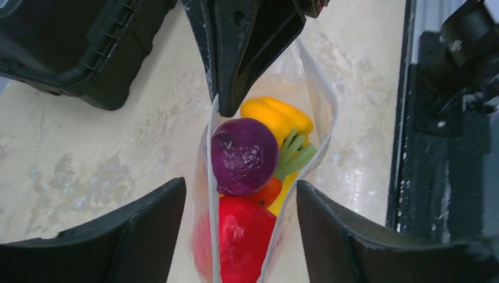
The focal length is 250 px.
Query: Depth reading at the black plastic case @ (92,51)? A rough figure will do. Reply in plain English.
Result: The black plastic case @ (92,51) is at a depth of 34 centimeters.
